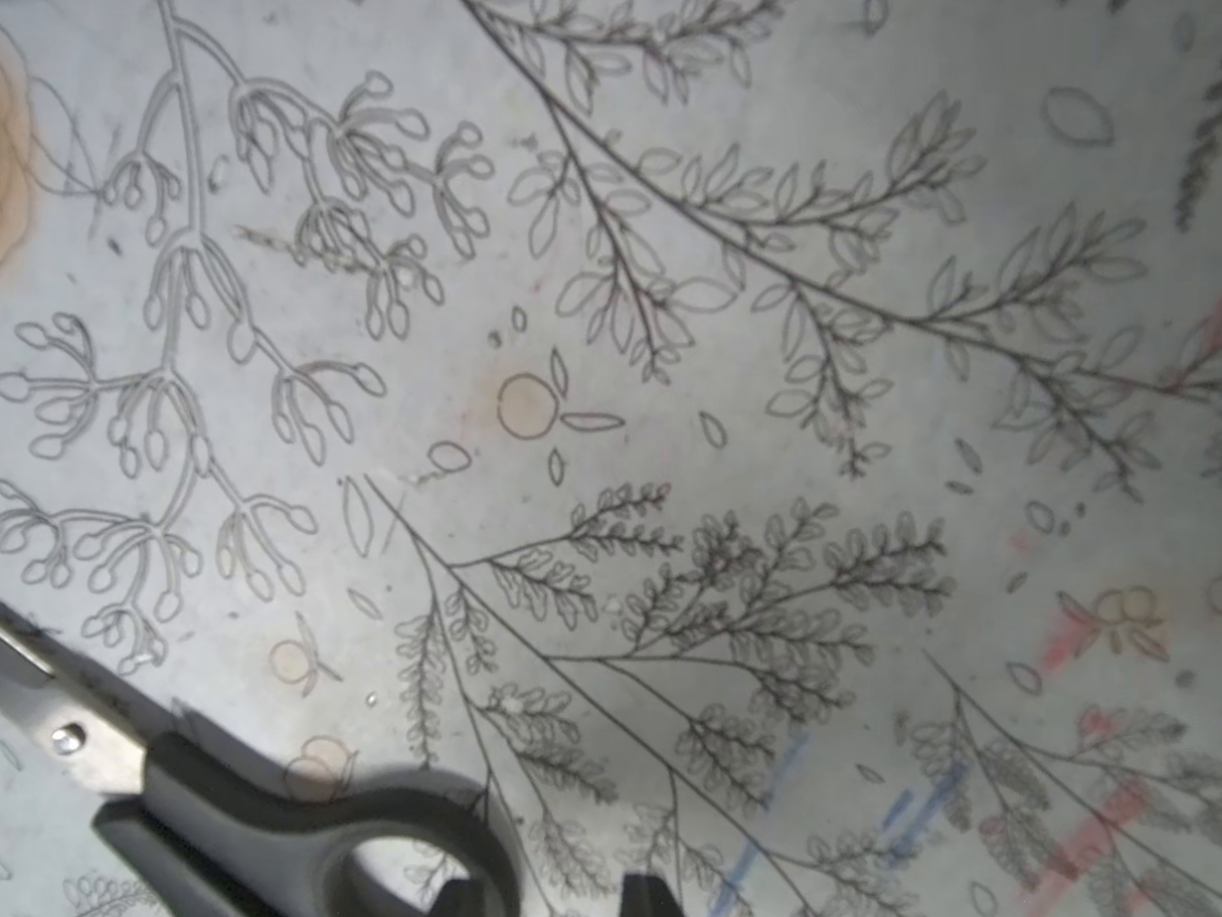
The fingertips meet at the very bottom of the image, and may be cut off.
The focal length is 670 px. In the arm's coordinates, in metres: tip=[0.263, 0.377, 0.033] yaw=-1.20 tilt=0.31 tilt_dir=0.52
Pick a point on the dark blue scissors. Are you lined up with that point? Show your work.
Dark blue scissors: at (245, 857)
Spot straight below the gripper: (559, 836)
Offset right in the picture ≈ -0.051 m
Offset up in the picture ≈ -0.002 m
Picture right, in the arm's axes = (cos(yaw), sin(yaw)) = (cos(-1.20), sin(-1.20)) = (0.362, -0.932)
Picture up, in the arm's axes = (-sin(yaw), cos(yaw)) = (0.932, 0.362)
Move = offset right × picture right + offset up × picture up = -0.051 × (0.362, -0.932) + (-0.002) × (0.932, 0.362) = (-0.020, 0.047) m
New position = tip + move = (0.263, 0.377) + (-0.020, 0.047) = (0.243, 0.424) m
Length of the move = √((-0.020)² + 0.047²) = 0.051 m
Lined up (within 0.02 m)? 0.051 ≥ 0.02, so no
